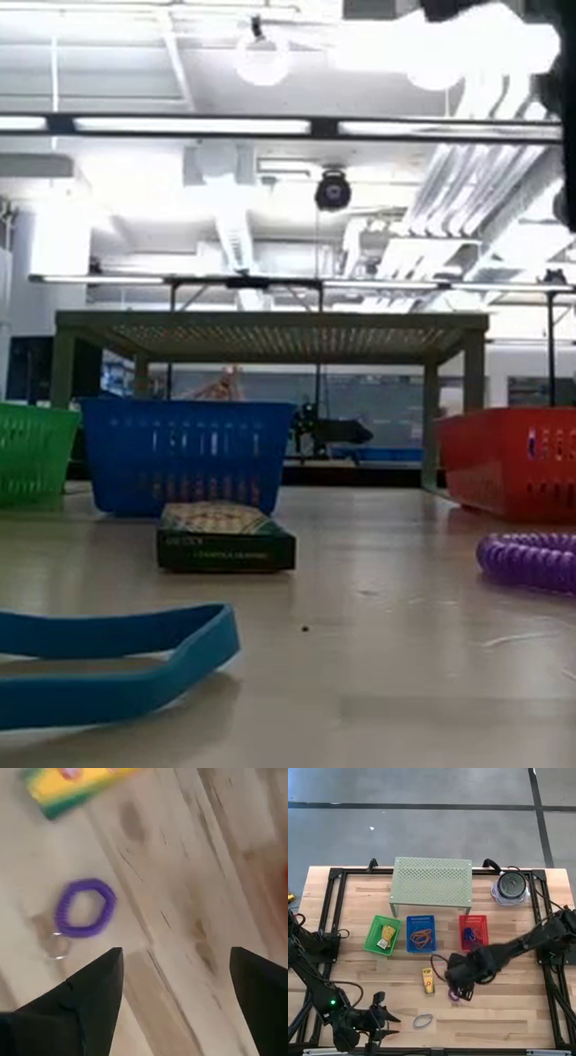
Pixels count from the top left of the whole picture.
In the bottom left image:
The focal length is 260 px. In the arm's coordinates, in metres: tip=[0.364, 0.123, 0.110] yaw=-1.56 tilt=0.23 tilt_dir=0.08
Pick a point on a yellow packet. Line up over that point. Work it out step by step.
Yellow packet: pixel (76, 784)
Going straight down, the gripper lands at: (171, 915)
Offset right in the image ~ -0.073 m
Offset up in the image ~ 0.102 m
Image right, in the arm's axes = (cos(yaw), sin(yaw)) = (cos(-1.56), sin(-1.56)) = (0.011, -1.000)
Image up, in the arm's axes = (-sin(yaw), cos(yaw)) = (1.000, 0.011)
Move = offset right * image right + offset up * image up = -0.073 * (0.011, -1.000) + 0.102 * (1.000, 0.011) = (0.101, 0.074) m
Goal = tip + move = (0.364, 0.123) + (0.101, 0.074) = (0.465, 0.197) m
Distance to move = sqrt(0.101**2 + 0.074**2) = 0.125 m
Already lined up (within 0.02 m)? 0.125 >= 0.02, so no
